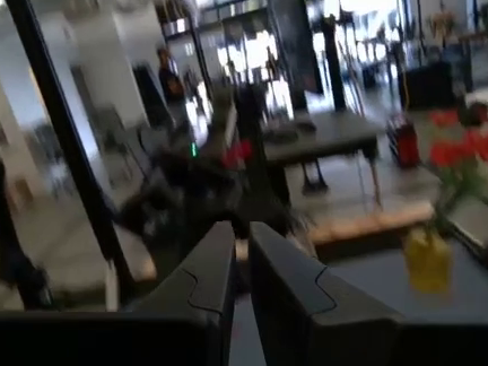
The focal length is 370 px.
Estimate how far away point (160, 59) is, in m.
4.853
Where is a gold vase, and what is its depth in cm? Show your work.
Pixel: (426, 250)
Opposite edges: (427, 232), (427, 292)
Apparent size = 292 - 232 = 60 px
Actual size ≈ 10.7 cm
Distance = focal length * actual size / apparent size = 370 * 10.7 / 60 = 66.0 cm
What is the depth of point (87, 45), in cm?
485.2
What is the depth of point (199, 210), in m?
0.448
